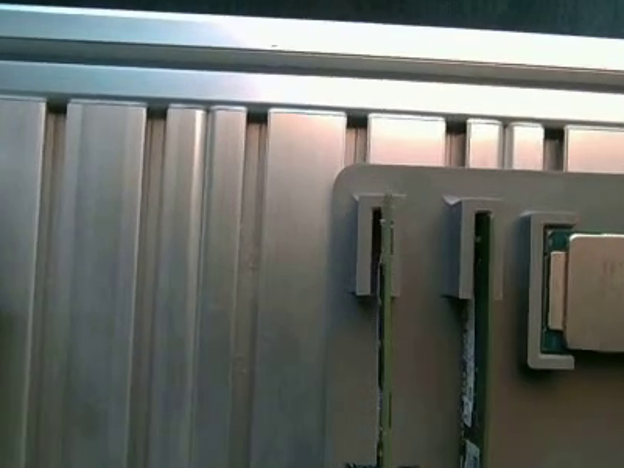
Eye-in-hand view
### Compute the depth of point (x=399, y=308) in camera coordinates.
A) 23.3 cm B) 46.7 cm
A) 23.3 cm

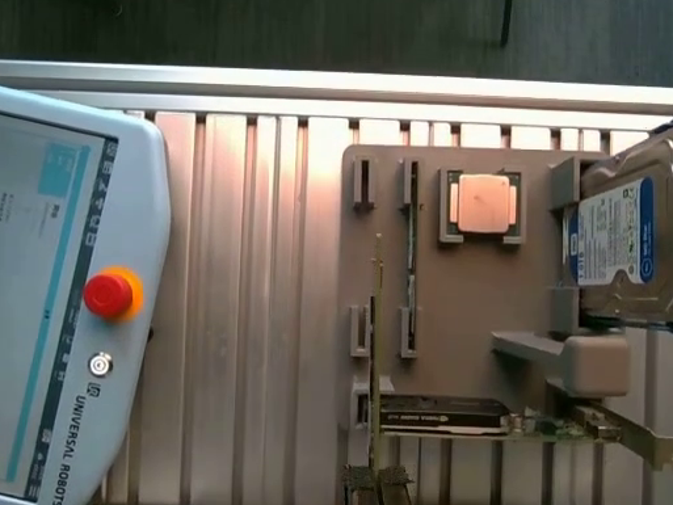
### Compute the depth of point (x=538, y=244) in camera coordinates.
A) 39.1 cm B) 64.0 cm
A) 39.1 cm

